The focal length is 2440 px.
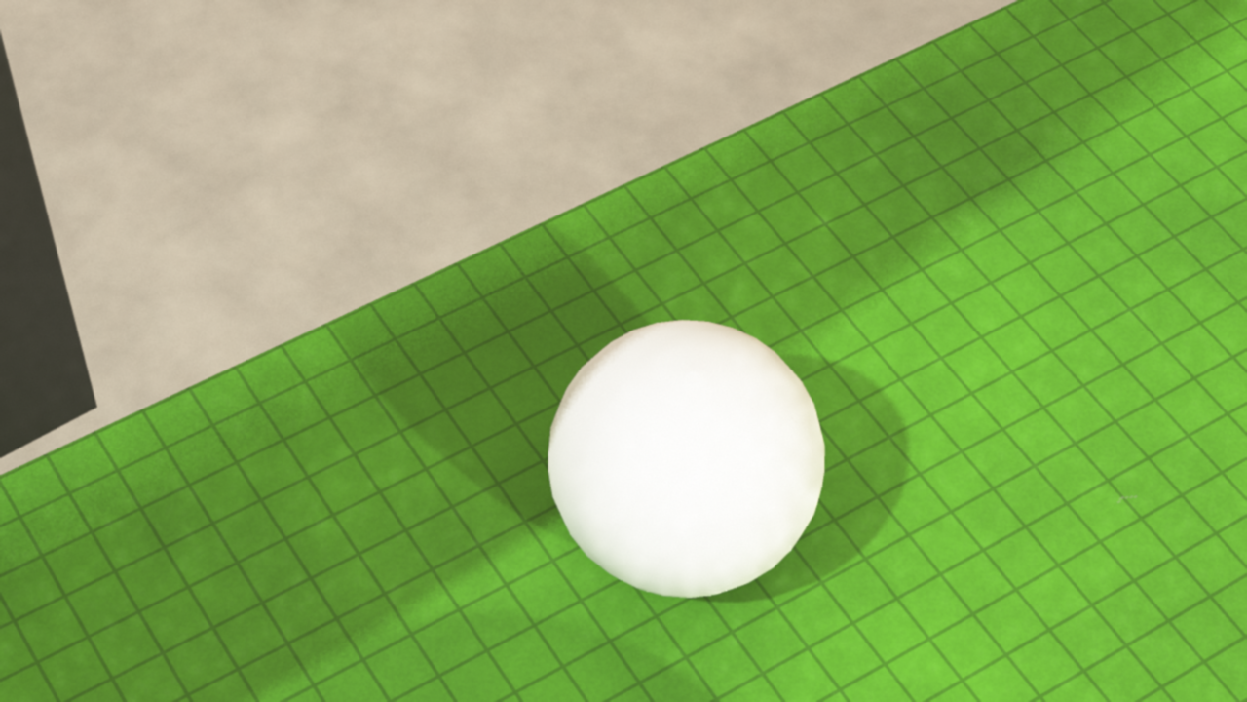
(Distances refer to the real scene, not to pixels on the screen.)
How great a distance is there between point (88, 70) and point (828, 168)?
101.6cm

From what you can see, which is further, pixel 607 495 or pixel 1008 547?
pixel 1008 547

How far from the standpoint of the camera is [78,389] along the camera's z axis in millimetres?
312

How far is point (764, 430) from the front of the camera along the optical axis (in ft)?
1.318

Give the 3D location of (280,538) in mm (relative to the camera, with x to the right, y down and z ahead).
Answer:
(-62, 34, 438)

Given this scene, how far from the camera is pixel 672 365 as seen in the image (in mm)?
404

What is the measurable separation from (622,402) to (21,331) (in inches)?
5.06

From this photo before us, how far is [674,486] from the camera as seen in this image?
39.8 centimetres

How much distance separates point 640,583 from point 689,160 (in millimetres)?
112

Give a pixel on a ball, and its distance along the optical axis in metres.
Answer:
(686, 458), 0.397 metres

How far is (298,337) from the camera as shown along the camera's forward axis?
0.465 metres

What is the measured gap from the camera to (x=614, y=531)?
15.93 inches

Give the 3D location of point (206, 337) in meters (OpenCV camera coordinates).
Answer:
(-0.226, -0.007, 1.322)

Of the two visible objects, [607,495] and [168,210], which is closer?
[607,495]

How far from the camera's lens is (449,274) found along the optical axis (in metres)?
0.474

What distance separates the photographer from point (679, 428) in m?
0.398

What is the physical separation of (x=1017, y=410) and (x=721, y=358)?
0.259 ft

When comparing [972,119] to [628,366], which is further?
[972,119]
